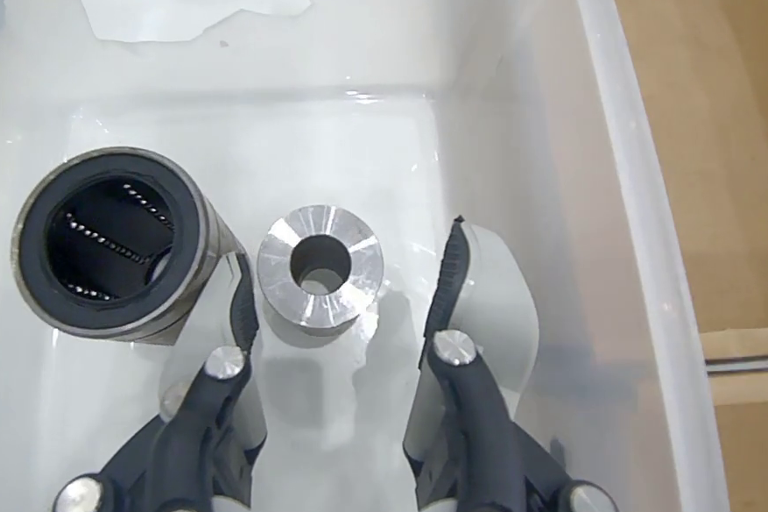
What's the camera's distance to the silver cylinder at (x=118, y=242)? (in cm) Answer: ~14 cm.
the silver cylinder at (x=118, y=242) how wide
(in cm) Answer: ~5 cm.
